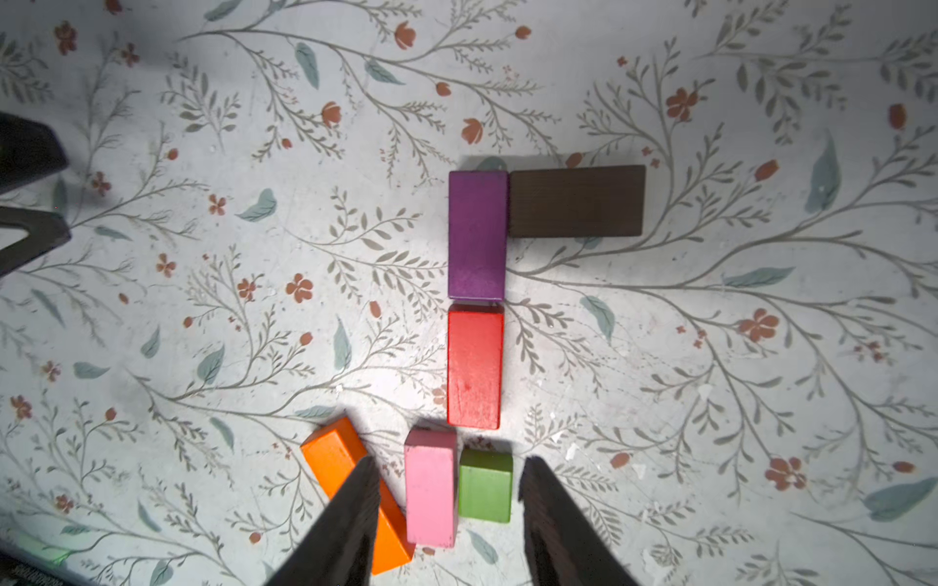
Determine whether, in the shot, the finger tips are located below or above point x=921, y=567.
Above.
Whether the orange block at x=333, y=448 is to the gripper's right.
No.
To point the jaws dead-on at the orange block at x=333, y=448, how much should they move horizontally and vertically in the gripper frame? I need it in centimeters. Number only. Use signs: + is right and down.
(-7.3, 7.7)
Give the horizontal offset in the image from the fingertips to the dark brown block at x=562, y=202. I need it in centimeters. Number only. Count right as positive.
4.8
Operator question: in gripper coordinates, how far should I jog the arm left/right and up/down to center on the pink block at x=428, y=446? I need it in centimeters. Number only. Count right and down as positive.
(-1.6, 6.8)
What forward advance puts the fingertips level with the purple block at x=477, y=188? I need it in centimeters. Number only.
9.8
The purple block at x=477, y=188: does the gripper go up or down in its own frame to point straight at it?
up
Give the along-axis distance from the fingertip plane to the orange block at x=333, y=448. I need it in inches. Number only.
2.8
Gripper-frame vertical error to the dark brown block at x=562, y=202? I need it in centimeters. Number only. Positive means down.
-5.3
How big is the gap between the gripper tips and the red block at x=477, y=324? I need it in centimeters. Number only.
8.0
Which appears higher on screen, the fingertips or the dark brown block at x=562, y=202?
The dark brown block at x=562, y=202.
